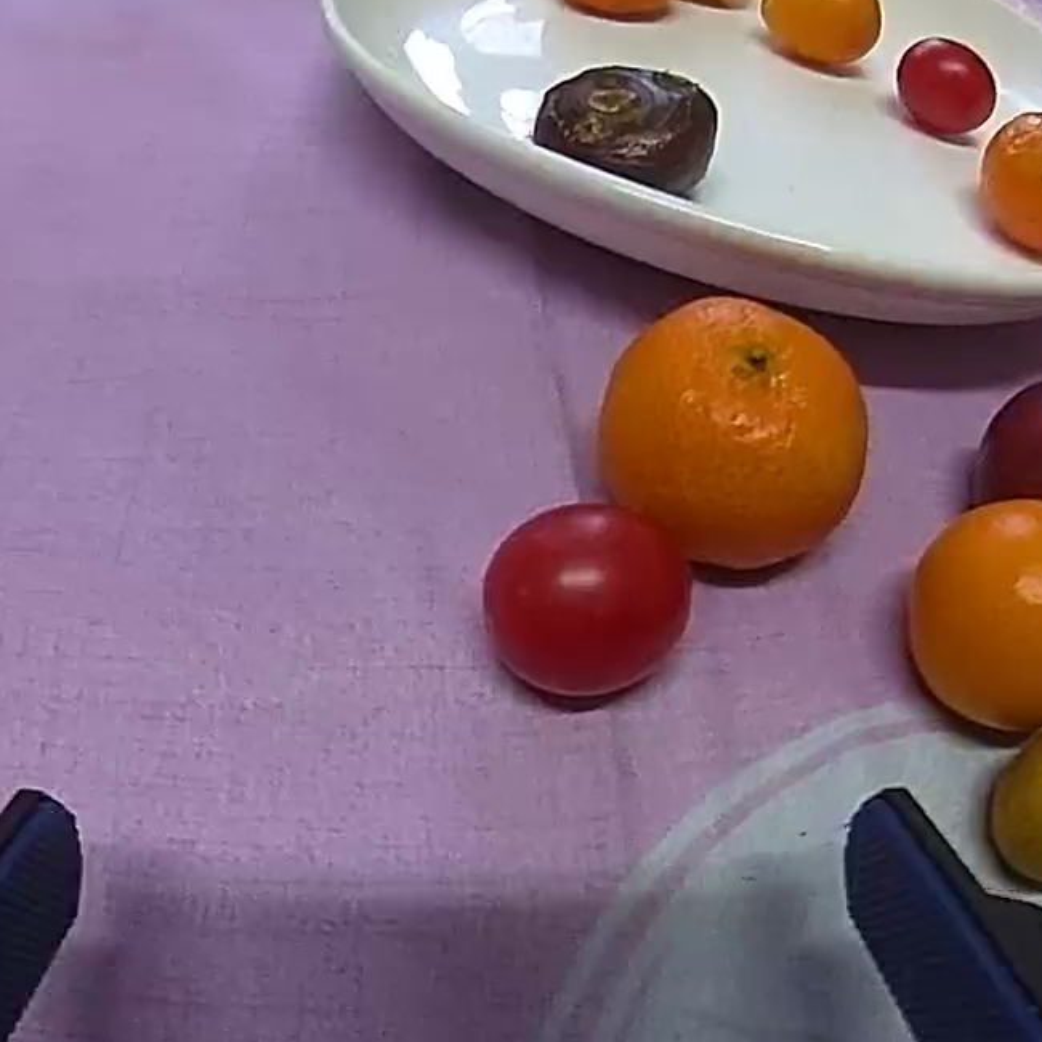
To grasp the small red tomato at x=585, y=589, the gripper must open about 3.0cm.
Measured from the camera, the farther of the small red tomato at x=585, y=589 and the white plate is the white plate.
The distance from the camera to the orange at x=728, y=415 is 14.4cm.
